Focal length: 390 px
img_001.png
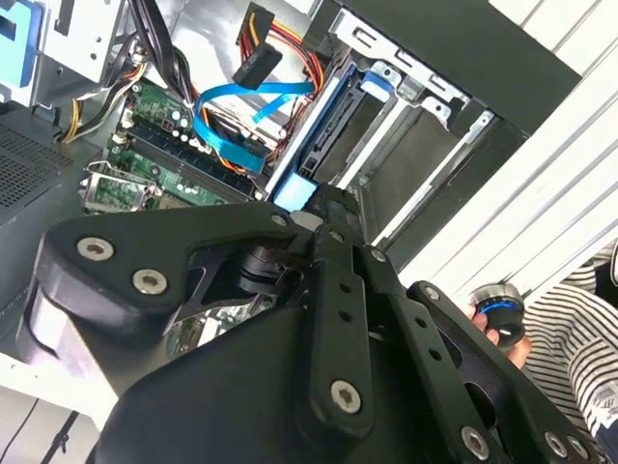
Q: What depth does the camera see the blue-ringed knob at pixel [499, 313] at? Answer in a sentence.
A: The image puts the blue-ringed knob at pixel [499, 313] at a depth of 46 cm.
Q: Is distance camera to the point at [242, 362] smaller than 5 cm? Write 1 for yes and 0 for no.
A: 0
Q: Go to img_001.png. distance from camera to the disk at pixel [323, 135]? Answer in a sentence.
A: Measured from the camera, the disk at pixel [323, 135] is 23 cm away.
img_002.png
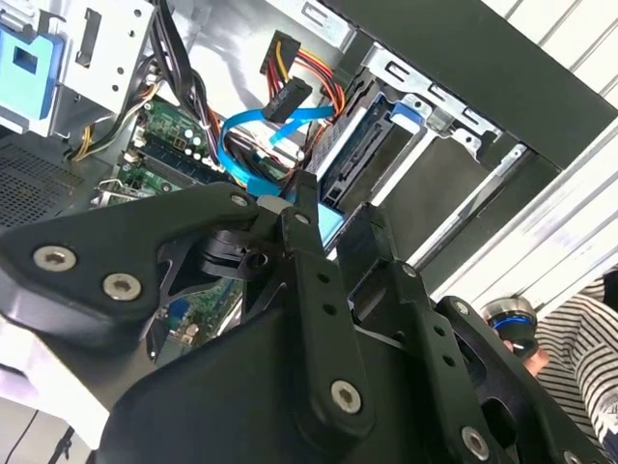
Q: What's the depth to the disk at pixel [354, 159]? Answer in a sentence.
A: The disk at pixel [354, 159] appears at a camera distance of 23 cm.
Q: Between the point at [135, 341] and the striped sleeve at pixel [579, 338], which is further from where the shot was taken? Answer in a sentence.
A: Between the striped sleeve at pixel [579, 338] and the point at [135, 341], the greater distance from the camera belongs to the striped sleeve at pixel [579, 338].
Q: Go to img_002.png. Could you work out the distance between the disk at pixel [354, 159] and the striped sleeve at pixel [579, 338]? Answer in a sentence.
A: The distance separating the disk at pixel [354, 159] and the striped sleeve at pixel [579, 338] is roughly 75 cm.
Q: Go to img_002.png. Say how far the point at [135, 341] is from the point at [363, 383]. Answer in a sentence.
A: Going straight from the point at [135, 341] to the point at [363, 383] covers 4 cm.
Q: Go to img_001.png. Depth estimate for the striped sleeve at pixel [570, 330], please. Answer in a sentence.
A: The distance between the camera and the striped sleeve at pixel [570, 330] comes out to 73 cm.
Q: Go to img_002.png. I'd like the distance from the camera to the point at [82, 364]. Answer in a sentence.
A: The depth at the point at [82, 364] is 6 cm.
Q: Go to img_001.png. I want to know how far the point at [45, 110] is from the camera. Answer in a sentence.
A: Along the camera's viewing axis, the point at [45, 110] is 38 cm out.
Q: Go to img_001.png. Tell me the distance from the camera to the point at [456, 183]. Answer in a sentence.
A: From the look of it, the point at [456, 183] is 22 cm from the camera.
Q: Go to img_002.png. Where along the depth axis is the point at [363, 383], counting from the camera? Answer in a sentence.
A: The estimated depth of the point at [363, 383] from the camera is 7 cm.
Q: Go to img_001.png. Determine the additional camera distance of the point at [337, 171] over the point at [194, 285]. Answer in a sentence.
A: Relative to the camera, the point at [337, 171] is deeper than the point at [194, 285] by 15 cm.
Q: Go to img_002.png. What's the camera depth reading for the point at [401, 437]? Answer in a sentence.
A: The range from the camera to the point at [401, 437] is 7 cm.
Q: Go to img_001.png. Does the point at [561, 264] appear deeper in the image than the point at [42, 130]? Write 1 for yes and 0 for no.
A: 1
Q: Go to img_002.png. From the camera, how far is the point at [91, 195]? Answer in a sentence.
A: The depth of the point at [91, 195] is 37 cm.
